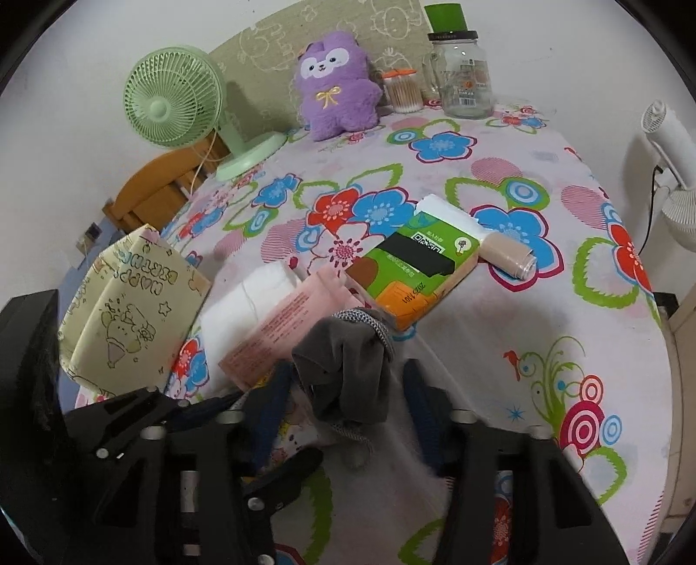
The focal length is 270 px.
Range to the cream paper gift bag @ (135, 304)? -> About 175 mm.
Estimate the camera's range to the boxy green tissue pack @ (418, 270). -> About 149 mm.
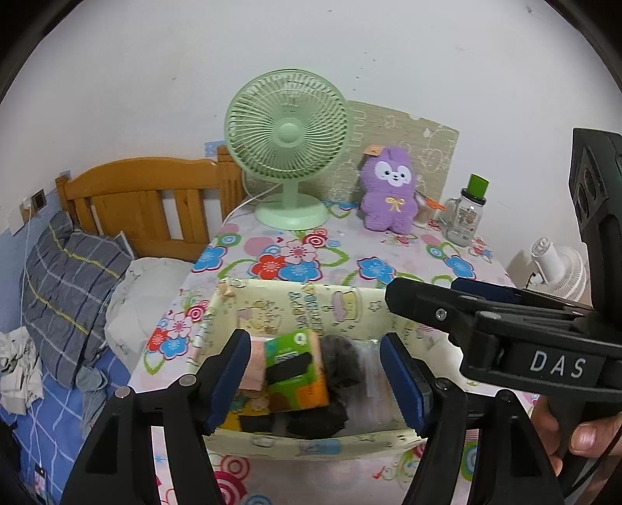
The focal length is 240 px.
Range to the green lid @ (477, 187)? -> About 448 mm.
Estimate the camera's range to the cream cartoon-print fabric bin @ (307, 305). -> About 245 mm.
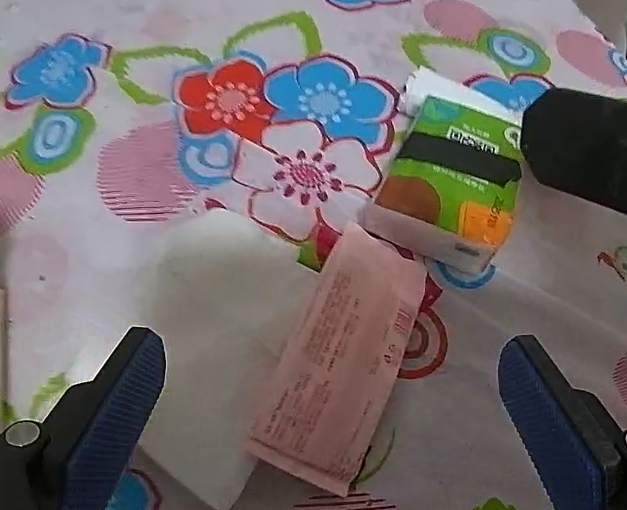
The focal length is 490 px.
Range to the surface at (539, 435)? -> About 87 mm.
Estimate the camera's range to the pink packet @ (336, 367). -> About 159 mm.
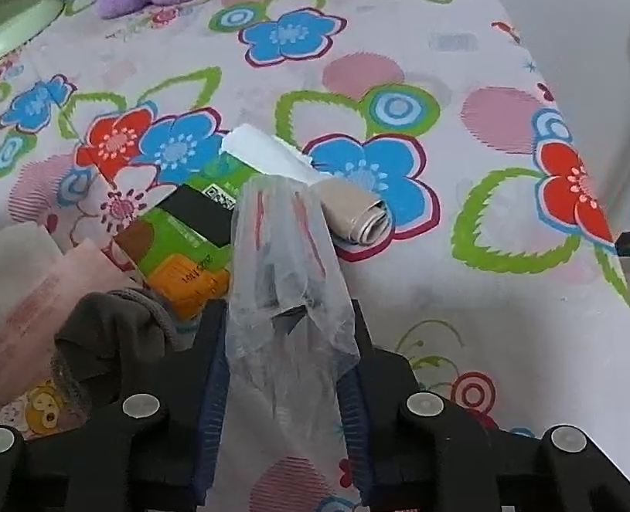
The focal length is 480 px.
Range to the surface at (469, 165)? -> About 238 mm.
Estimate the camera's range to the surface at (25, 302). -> About 189 mm.
